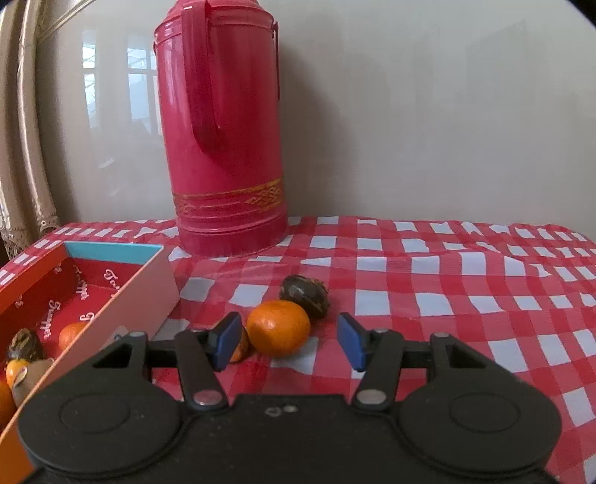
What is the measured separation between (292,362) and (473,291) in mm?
186

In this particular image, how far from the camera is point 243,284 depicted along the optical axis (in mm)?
268

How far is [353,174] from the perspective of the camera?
0.399 meters

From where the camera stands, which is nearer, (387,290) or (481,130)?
(387,290)

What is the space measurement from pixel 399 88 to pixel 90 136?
0.601 m

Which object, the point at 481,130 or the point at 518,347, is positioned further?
the point at 481,130

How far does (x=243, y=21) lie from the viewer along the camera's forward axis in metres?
0.208

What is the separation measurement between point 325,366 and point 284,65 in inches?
15.32

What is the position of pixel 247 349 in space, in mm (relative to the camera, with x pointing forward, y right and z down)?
(185, -30, 68)

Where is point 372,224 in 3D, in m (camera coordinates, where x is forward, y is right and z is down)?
(0.376, 0.115, -0.039)

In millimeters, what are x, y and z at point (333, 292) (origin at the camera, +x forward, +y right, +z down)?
(249, 39, 36)

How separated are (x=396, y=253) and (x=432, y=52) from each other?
1.007 ft

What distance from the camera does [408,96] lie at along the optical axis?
328 mm

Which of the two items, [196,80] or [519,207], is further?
[519,207]

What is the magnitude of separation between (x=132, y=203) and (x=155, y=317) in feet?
1.287

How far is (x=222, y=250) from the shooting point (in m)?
0.312

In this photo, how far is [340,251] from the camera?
31.3 cm

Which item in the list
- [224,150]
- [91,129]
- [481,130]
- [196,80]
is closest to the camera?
[196,80]

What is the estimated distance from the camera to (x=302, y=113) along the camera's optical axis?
14.61 inches

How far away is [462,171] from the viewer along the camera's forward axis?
35.8cm

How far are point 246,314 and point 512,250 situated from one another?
346mm

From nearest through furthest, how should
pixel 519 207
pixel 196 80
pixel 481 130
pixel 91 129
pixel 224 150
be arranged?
pixel 196 80
pixel 224 150
pixel 481 130
pixel 519 207
pixel 91 129

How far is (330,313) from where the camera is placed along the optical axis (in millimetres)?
225
